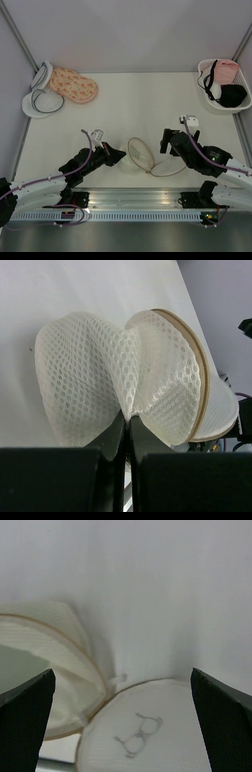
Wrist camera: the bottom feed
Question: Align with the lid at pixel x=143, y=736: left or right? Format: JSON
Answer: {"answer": "right"}

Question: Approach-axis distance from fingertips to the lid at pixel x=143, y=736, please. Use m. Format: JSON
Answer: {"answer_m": 0.022}

